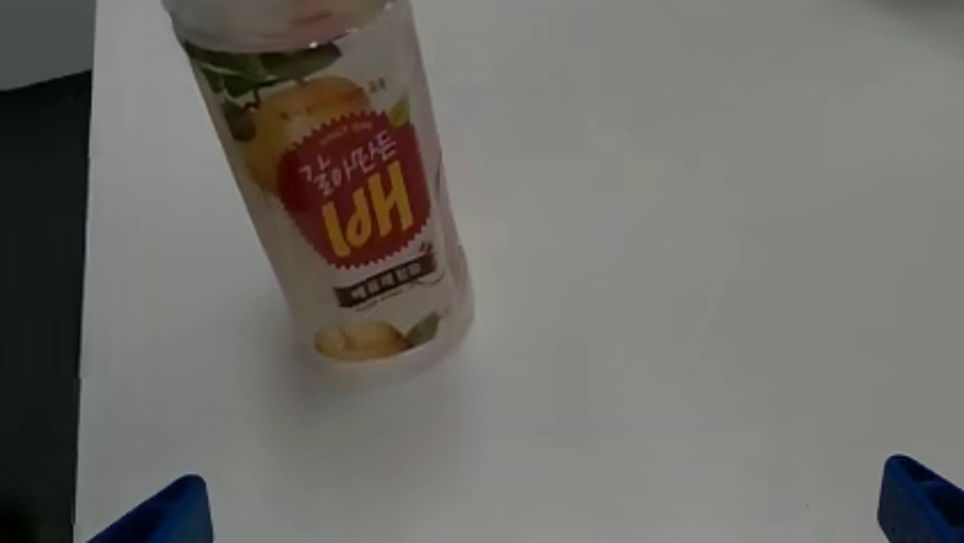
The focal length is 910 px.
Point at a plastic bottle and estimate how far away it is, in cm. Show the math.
Pixel: (351, 186)
Edges: (188, 66), (413, 20)
Size in the image = sqrt((413 - 188)**2 + (66 - 20)**2) = 230 px
True size ~ 6.2 cm
Distance from the camera = focal length * true size / size in the image = 910 * 6.2 / 230 = 24.5 cm
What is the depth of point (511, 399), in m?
0.31
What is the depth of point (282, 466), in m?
0.30
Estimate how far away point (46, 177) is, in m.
1.69
